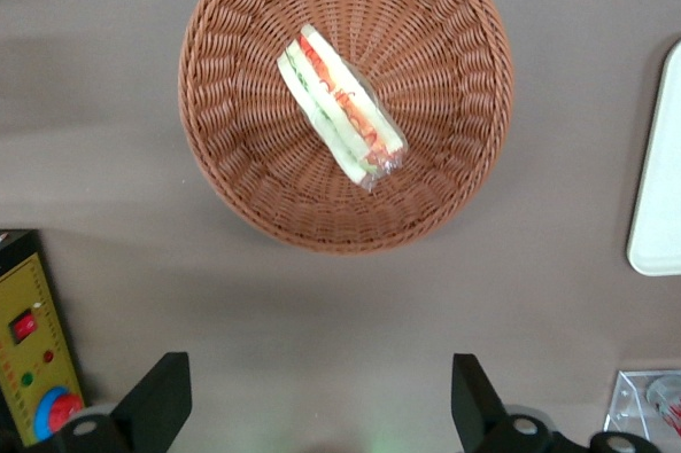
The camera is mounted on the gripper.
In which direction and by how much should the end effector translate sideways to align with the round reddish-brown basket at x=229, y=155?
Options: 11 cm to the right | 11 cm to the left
11 cm to the left
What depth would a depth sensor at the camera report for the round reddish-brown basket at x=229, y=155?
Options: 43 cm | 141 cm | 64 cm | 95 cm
43 cm
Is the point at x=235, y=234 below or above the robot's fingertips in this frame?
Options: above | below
above
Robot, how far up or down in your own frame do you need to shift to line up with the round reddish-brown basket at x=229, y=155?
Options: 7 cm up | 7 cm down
7 cm up
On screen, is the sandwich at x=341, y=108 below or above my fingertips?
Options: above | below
above
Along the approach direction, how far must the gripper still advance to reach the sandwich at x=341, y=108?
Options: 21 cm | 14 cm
21 cm
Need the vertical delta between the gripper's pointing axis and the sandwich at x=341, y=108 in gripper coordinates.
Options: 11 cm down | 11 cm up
11 cm up
